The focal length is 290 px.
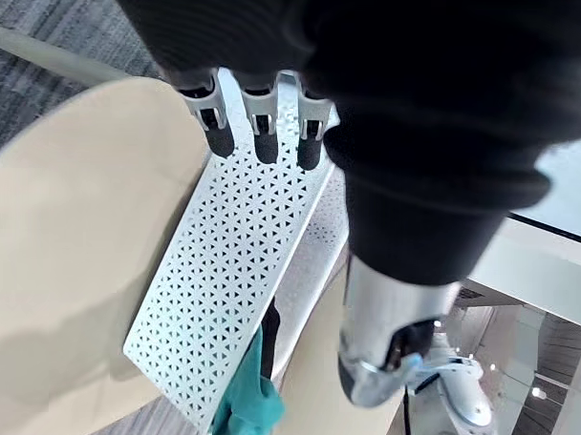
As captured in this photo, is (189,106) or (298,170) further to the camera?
(298,170)

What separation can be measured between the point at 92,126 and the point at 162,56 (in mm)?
168

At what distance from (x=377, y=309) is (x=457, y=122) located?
58mm

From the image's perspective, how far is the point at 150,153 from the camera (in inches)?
9.95

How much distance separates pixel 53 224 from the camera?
0.699 ft

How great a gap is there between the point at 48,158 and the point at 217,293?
16.9cm

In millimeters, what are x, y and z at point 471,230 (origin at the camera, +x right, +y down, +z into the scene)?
(42, 3, 65)

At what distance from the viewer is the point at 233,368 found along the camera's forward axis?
26.5 cm

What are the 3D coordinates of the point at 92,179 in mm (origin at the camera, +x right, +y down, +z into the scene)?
(-149, -29, 224)

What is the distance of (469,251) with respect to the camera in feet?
0.226

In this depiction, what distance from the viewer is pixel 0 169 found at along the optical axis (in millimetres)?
179

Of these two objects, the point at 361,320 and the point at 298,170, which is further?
the point at 298,170

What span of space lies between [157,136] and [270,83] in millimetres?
175

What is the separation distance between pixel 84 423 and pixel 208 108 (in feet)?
1.200

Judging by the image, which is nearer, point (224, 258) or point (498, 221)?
point (498, 221)

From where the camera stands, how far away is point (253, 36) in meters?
0.063

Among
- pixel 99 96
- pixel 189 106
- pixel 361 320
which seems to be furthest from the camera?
pixel 99 96

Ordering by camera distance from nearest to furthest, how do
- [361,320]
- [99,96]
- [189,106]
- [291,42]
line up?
[291,42], [361,320], [189,106], [99,96]

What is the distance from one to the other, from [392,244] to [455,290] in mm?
23

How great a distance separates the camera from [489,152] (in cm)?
5.1

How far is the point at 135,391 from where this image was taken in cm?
35.9

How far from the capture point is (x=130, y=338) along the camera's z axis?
32.1cm

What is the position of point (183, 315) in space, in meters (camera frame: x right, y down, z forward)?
(-0.109, 0.100, 0.298)
